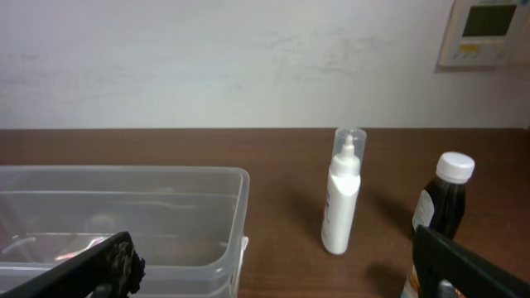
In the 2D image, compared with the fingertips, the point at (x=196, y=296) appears lower.
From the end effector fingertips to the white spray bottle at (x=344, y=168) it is 184 mm.
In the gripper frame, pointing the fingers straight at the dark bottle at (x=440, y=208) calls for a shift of 188 mm to the right and 104 mm down.
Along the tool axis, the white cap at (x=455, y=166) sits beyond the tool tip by 161 mm.
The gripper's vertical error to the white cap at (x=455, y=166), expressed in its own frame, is 55 mm down.
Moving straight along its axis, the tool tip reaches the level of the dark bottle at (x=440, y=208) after 160 mm.
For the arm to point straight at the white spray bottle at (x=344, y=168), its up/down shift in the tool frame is 54 mm down.
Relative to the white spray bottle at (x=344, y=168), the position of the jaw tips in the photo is lower.
